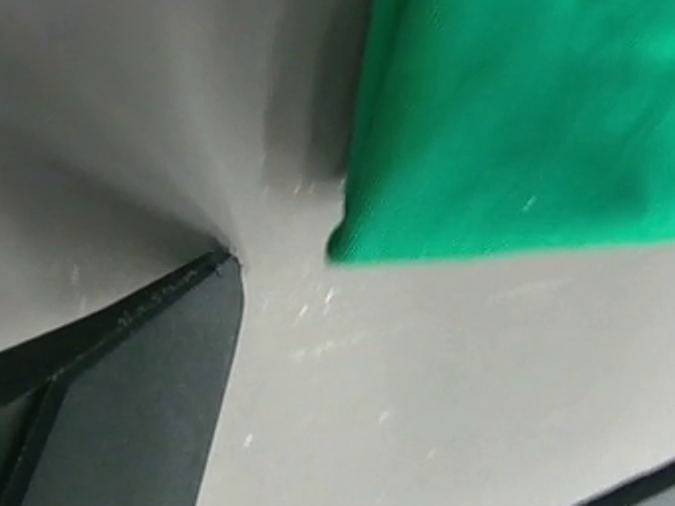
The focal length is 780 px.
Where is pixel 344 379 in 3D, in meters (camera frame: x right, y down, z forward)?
(0.002, 0.032, 0.205)

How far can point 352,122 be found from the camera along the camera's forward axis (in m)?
0.142

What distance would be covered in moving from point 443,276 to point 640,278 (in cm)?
7.9

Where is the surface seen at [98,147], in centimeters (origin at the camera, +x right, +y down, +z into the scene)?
(-3.7, -1.7, 12.7)

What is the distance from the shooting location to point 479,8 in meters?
0.113

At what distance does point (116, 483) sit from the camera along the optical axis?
10.7 cm

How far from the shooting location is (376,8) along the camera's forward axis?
0.389ft

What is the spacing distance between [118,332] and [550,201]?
78 millimetres

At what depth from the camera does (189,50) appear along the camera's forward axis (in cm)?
11.9

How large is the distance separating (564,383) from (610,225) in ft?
0.418

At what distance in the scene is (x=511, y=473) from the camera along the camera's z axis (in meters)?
0.301

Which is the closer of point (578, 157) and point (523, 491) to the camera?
point (578, 157)

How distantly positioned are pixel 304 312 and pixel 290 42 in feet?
0.232

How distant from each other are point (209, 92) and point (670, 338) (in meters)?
0.212

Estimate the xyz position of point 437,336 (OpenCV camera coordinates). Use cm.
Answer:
(2.7, 2.2, 20.7)

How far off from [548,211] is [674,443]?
274 millimetres

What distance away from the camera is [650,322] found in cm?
25.6

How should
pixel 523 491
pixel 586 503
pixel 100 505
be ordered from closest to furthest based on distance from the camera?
pixel 100 505
pixel 523 491
pixel 586 503

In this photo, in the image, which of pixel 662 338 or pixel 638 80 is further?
pixel 662 338

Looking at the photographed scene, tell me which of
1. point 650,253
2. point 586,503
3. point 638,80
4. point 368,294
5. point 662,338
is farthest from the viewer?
point 586,503

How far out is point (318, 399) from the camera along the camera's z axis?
0.677ft

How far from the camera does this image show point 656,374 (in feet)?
0.956

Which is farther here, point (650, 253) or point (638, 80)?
point (650, 253)
